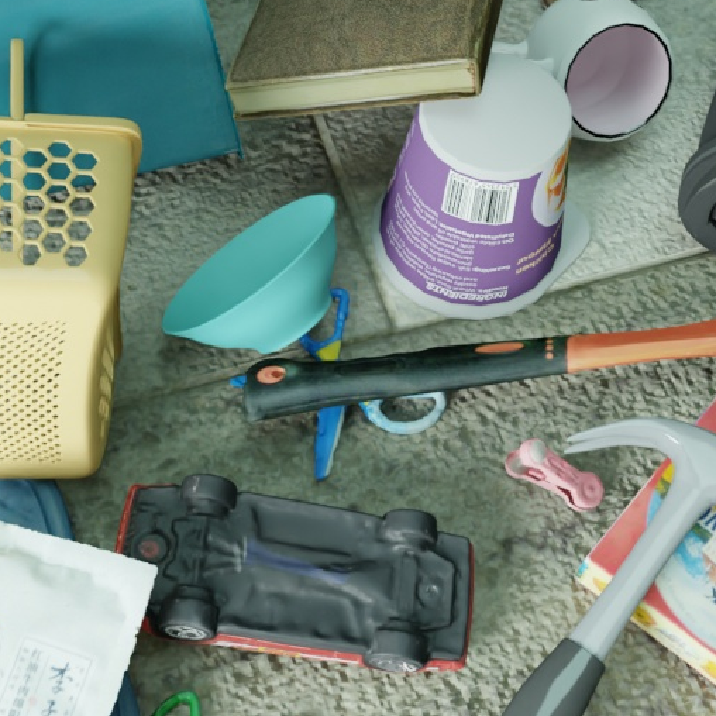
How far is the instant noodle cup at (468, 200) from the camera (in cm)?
74.8
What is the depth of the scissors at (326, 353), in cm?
74.8
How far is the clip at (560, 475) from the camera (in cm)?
72.3
